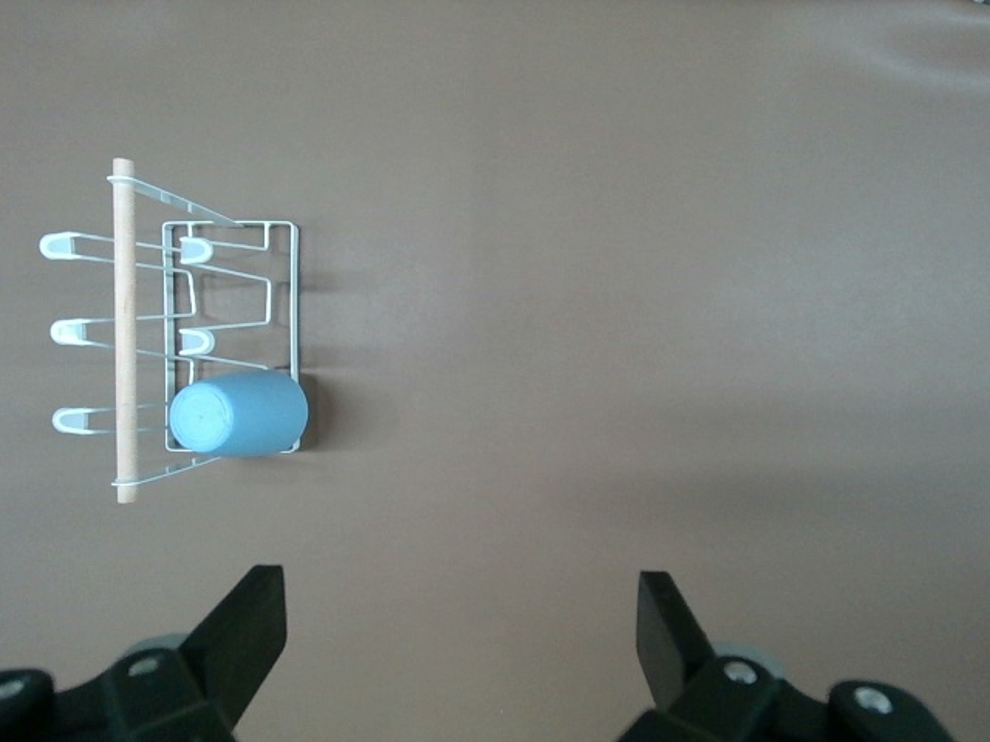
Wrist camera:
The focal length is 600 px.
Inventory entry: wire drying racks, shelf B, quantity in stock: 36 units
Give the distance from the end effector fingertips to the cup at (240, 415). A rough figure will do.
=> approx. 34 cm
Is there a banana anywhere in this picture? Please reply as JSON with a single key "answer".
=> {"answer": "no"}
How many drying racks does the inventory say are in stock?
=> 36 units
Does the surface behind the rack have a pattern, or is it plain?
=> Plain, no pattern
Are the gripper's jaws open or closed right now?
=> The gripper is open.
